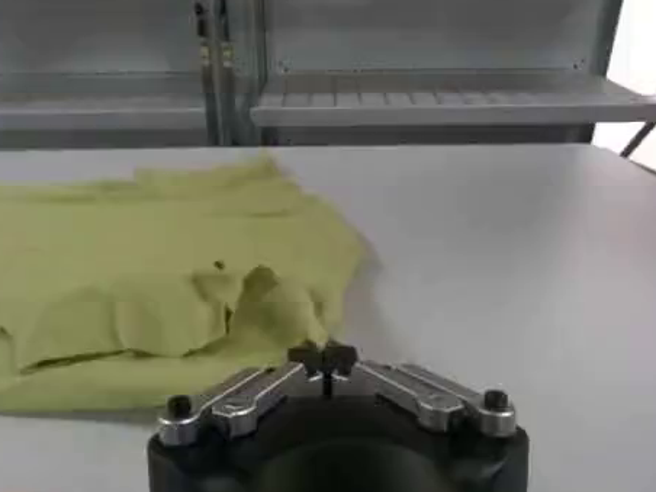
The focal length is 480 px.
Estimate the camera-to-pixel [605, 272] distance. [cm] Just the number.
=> 36.1
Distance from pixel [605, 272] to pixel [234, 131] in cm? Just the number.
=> 75.8
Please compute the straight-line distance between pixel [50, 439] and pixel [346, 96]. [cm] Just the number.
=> 102.9
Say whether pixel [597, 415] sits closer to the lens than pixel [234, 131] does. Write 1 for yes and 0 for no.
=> 1
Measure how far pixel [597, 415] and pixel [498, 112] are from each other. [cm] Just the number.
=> 91.5
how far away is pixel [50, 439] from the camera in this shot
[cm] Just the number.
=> 22.3
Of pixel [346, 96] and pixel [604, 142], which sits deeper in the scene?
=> pixel [604, 142]
